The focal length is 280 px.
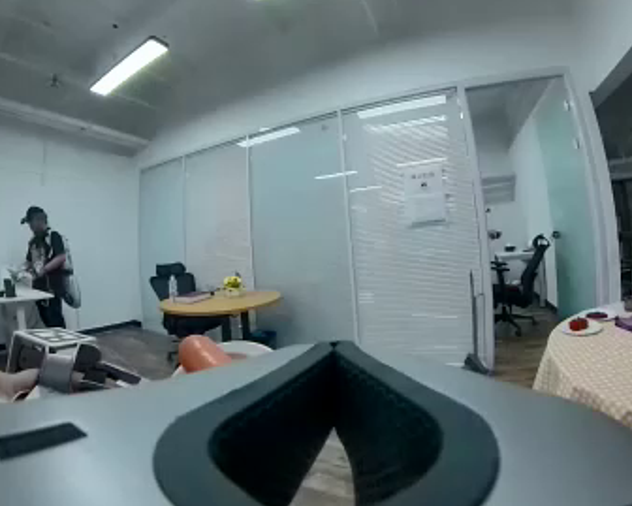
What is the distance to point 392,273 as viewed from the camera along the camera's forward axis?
85.52 inches

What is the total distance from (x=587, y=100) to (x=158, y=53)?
130.43 inches

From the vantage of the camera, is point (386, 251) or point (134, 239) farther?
point (134, 239)

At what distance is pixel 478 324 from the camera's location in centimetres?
187.4

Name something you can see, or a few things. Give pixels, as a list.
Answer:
- person (40, 260)

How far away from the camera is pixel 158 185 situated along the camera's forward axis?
344.0 centimetres

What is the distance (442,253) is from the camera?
6.517 ft

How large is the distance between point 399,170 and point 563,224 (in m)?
1.602

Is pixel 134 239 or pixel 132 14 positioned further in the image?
pixel 134 239

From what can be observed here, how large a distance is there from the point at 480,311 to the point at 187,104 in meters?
3.837

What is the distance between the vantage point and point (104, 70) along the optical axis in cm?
262.4

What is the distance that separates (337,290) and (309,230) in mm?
569

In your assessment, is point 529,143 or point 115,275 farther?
point 115,275

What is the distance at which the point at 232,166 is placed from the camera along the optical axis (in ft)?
9.280

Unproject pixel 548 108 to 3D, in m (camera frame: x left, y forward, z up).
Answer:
(-2.021, 1.816, 1.204)

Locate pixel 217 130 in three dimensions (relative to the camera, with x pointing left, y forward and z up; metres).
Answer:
(1.119, 2.912, 1.330)

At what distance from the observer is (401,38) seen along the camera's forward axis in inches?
75.89

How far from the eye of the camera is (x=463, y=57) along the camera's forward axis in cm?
173.0
